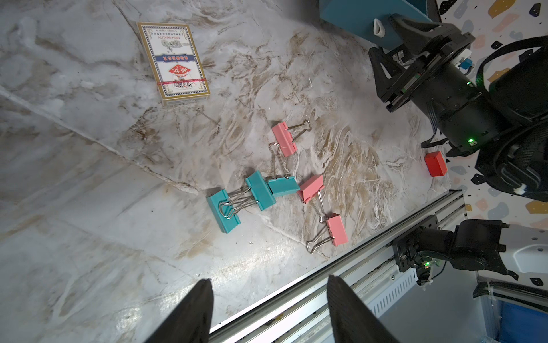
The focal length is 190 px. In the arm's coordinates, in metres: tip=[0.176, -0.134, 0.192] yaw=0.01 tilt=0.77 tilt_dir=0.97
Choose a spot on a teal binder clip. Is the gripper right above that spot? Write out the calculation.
Teal binder clip: pixel (261, 192)
Where the gripper would land: (203, 238)
Error right in the picture ~ 0.074 m
Error up in the picture ~ 0.056 m
Picture right, in the arm's axes = (cos(yaw), sin(yaw)) = (cos(0.01), sin(0.01)) = (1.000, 0.010)
Picture up, in the arm's axes = (-sin(yaw), cos(yaw)) = (-0.010, 1.000)
Move = error right * picture right + error up * picture up = 0.074 * (1.000, 0.010) + 0.056 * (-0.010, 1.000) = (0.073, 0.057) m
New position = tip + move = (0.176, -0.134) + (0.073, 0.057) = (0.249, -0.077) m
Length of the move = sqrt(0.073**2 + 0.057**2) = 0.093 m
Lined up (within 0.02 m)? 0.093 >= 0.02, so no
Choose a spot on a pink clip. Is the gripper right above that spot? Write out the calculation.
Pink clip: pixel (312, 186)
Where the gripper would land: (203, 238)
Error right in the picture ~ 0.172 m
Error up in the picture ~ 0.068 m
Picture right, in the arm's axes = (cos(yaw), sin(yaw)) = (cos(0.01), sin(0.01)) = (1.000, 0.010)
Picture up, in the arm's axes = (-sin(yaw), cos(yaw)) = (-0.010, 1.000)
Move = error right * picture right + error up * picture up = 0.172 * (1.000, 0.010) + 0.068 * (-0.010, 1.000) = (0.171, 0.070) m
New position = tip + move = (0.176, -0.134) + (0.171, 0.070) = (0.347, -0.064) m
Length of the move = sqrt(0.171**2 + 0.070**2) = 0.185 m
Lined up (within 0.02 m)? 0.185 >= 0.02, so no
